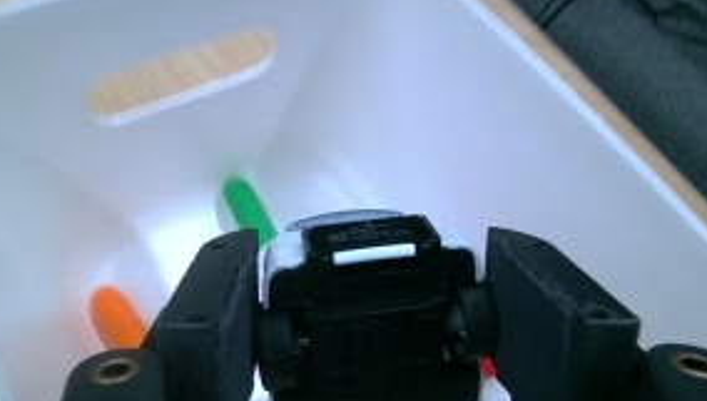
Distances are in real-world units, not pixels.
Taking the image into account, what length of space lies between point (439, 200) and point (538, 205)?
58 mm

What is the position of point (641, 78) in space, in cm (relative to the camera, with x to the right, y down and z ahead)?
(74.8, -31.6, 146.3)

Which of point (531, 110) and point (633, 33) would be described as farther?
point (633, 33)

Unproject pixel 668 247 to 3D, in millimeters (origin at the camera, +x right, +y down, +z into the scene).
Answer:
(98, 15, 172)

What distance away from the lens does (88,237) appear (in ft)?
0.836

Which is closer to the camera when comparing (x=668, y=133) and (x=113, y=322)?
(x=113, y=322)

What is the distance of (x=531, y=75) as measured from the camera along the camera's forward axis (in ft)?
0.623

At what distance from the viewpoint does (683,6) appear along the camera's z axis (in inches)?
65.70

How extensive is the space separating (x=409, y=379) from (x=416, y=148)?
0.171 m

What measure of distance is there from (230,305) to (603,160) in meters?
0.146

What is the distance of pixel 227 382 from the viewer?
2.82 inches

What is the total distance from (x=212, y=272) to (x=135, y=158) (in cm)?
18.5

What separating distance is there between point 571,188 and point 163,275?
0.640 ft

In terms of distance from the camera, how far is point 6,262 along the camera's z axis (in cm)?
17.0

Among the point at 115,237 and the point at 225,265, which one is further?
the point at 115,237

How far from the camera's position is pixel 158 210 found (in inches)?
11.05

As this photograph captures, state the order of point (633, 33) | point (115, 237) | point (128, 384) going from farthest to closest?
point (633, 33), point (115, 237), point (128, 384)

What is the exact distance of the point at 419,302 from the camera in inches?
3.70

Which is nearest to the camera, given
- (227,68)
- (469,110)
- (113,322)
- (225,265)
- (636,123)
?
(225,265)

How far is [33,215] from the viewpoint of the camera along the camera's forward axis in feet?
0.693

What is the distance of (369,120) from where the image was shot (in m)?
0.272

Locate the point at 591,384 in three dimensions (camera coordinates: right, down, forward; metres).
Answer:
(0.031, 0.024, 0.071)

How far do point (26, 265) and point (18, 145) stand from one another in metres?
0.045
